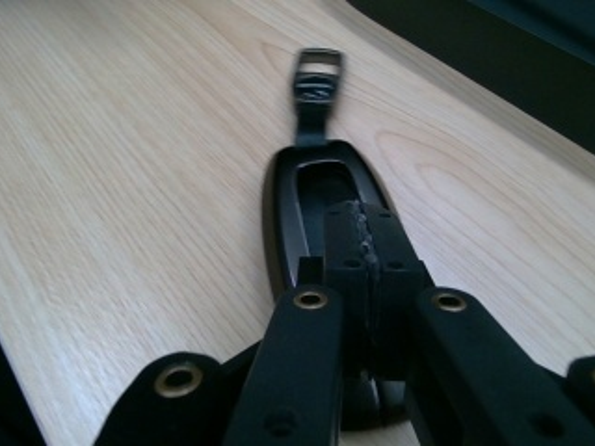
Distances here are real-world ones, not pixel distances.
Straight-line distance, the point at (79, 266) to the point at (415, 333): 10.3 cm.
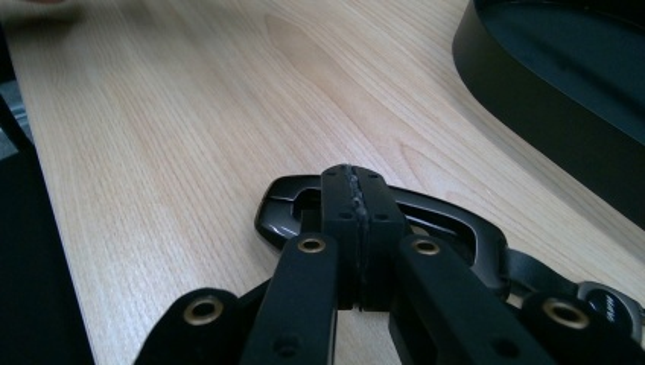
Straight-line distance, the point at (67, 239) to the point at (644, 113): 27.2 cm.
